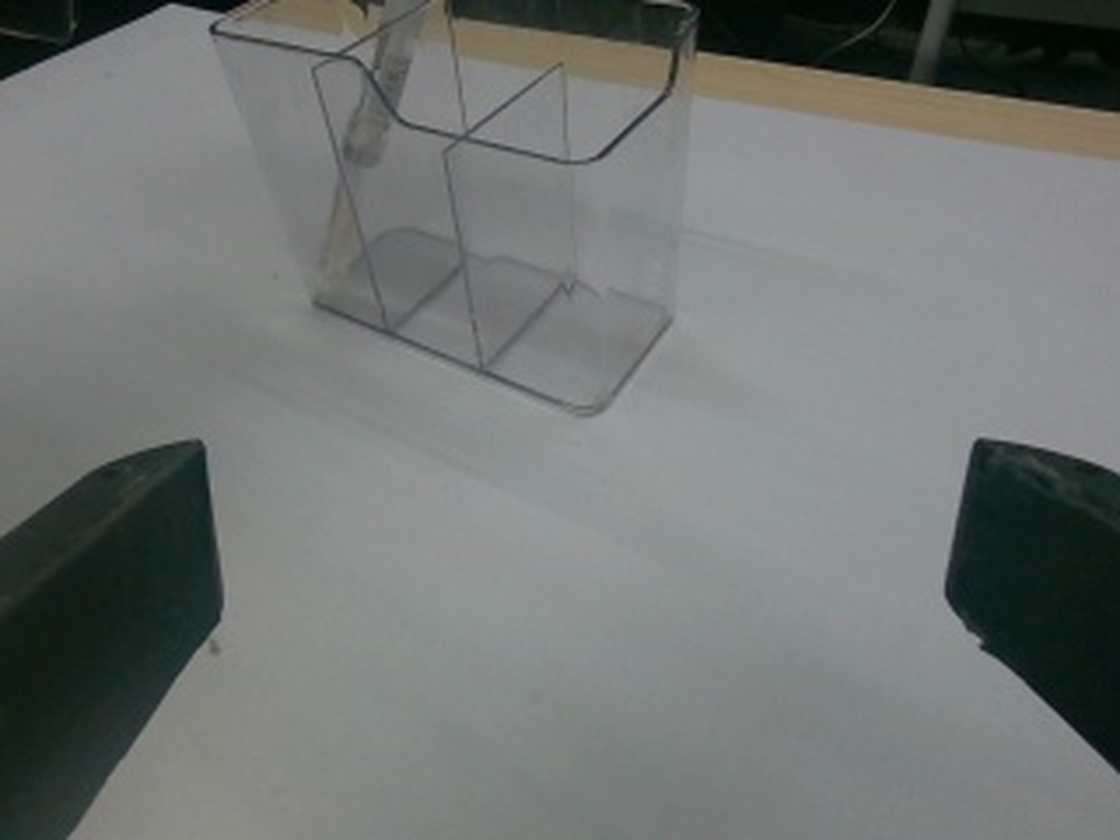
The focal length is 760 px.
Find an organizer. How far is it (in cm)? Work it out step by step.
Location: (470, 99)
Opposite edges: (278, 206), (680, 206)
Size in the image = 680 − 278 = 402 px
Real size ≈ 13.2 cm
Depth = focal length × real size ÷ size in the image = 760 × 13.2 ÷ 402 = 25.0 cm
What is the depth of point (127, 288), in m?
0.314
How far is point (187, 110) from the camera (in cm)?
42.8
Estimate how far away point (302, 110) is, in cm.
21.6
